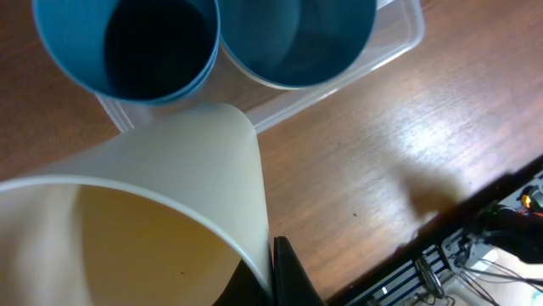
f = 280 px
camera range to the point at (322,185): 402 mm
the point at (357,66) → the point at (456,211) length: 332 mm
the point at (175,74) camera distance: 310 mm
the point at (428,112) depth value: 418 mm
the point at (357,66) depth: 295 mm
